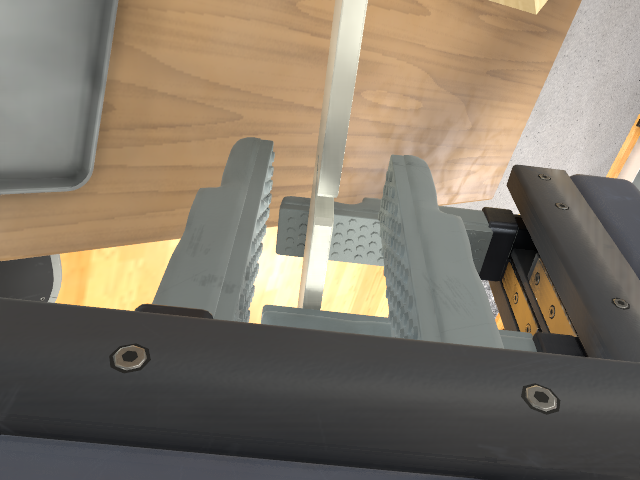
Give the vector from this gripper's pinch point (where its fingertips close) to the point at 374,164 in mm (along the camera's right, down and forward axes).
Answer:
(46, -50, 355)

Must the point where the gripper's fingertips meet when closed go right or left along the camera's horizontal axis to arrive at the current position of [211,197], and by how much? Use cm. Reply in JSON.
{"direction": "left", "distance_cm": 2.6}

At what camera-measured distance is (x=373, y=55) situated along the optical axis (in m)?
0.446

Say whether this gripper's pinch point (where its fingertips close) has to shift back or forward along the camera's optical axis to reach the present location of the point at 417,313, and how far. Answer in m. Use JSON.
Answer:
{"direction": "back", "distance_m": 0.059}

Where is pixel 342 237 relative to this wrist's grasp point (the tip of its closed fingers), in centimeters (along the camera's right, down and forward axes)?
(0.6, 1.6, 4.5)

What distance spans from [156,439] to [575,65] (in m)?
2.924

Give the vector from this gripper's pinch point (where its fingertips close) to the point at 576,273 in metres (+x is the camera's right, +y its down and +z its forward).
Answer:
(0.070, 0.026, 0.003)

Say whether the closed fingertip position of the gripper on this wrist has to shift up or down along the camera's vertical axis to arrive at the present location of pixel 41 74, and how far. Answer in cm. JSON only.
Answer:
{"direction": "up", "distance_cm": 6.2}

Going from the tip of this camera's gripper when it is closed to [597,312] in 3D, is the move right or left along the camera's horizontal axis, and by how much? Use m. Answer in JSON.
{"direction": "right", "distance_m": 0.070}

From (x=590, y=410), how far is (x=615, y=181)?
0.557ft

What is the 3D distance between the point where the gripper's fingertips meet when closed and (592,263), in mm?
81

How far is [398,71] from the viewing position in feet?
1.564

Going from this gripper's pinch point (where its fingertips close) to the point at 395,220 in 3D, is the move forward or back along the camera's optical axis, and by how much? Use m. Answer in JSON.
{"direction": "back", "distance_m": 0.025}

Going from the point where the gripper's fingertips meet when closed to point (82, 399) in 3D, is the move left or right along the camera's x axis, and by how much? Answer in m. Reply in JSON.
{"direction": "left", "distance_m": 0.029}

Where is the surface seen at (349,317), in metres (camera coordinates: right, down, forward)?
(0.008, 0.021, 0.159)

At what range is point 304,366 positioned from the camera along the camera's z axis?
7.3 centimetres

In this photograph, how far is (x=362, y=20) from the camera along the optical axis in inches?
4.64

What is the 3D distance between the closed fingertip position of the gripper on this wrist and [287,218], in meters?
0.044

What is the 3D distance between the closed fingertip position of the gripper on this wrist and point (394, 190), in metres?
0.025

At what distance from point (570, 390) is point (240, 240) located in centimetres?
6.6
